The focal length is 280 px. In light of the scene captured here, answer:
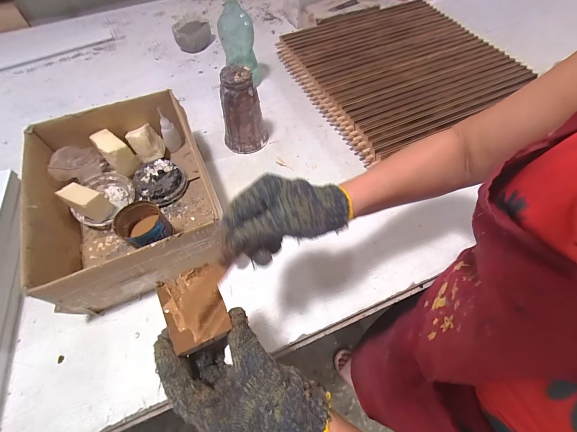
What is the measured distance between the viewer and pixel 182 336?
0.242m

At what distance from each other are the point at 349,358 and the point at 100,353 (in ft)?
3.132

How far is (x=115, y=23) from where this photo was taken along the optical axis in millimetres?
895

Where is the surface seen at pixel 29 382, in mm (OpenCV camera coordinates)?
(-366, 236, 403)

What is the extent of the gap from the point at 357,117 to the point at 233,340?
19.71 inches

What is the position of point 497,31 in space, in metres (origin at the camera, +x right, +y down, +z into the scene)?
(0.657, -0.581, 0.896)

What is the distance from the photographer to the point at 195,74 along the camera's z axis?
30.07 inches

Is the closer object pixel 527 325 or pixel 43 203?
pixel 527 325

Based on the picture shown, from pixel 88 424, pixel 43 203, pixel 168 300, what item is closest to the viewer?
pixel 168 300

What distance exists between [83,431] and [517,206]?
1.842 feet

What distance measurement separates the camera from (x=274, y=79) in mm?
752

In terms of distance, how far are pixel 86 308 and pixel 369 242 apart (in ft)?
1.494

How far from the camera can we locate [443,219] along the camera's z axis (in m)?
0.515

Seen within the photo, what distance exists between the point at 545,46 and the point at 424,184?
0.974 meters

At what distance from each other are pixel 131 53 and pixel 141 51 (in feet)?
0.097

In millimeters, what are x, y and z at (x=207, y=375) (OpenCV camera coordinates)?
(-74, 146, 259)

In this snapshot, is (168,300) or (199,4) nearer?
(168,300)

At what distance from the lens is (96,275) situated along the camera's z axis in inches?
14.40

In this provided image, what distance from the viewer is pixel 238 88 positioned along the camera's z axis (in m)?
0.501

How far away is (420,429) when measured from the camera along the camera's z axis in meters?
0.410

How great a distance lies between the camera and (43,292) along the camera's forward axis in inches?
13.77

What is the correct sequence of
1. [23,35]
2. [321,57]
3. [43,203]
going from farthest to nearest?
[23,35] > [321,57] > [43,203]

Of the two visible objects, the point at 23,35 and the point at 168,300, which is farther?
the point at 23,35
